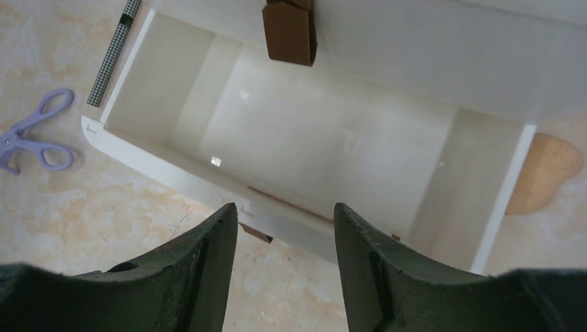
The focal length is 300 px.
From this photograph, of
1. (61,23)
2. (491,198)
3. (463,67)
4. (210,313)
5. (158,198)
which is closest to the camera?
(210,313)

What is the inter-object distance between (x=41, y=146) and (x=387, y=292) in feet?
1.131

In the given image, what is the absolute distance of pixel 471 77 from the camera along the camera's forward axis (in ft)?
0.426

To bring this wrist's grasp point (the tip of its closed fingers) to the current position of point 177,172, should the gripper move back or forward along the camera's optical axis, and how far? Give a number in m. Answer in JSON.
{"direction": "forward", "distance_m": 0.032}

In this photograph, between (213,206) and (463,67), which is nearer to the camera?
(463,67)

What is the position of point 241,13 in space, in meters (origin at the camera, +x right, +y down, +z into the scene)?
(-0.028, -0.083, 0.159)

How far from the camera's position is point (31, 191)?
0.962 ft

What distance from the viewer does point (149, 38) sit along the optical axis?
20.0 centimetres

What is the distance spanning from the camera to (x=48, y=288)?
0.118 ft

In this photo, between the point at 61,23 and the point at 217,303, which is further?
the point at 61,23

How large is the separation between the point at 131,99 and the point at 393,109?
0.190m

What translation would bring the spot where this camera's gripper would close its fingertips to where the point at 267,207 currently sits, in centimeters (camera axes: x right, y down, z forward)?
(-1.1, 0.2, 2.6)

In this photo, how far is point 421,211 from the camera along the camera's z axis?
8.43 inches

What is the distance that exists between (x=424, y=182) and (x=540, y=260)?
0.304ft

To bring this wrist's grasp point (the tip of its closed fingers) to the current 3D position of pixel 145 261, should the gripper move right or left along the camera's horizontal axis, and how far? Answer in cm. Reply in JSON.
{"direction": "left", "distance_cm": 3.5}

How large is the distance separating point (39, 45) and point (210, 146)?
9.36 inches

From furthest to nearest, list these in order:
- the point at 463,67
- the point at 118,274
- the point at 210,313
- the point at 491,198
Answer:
the point at 491,198 → the point at 463,67 → the point at 210,313 → the point at 118,274

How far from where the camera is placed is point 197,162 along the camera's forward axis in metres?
0.248

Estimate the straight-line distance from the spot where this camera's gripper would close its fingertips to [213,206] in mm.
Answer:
51

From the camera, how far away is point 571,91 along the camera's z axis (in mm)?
116

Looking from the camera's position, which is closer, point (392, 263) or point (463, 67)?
point (392, 263)

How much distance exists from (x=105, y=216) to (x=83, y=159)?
0.062m

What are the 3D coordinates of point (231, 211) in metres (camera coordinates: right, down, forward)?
(-0.027, 0.019, 0.131)

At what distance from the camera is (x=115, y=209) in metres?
0.272

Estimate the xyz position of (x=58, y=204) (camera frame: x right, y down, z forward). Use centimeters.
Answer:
(-22.7, 3.5, 28.5)

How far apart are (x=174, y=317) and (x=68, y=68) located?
1.117 ft

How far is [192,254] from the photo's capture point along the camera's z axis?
8.4cm
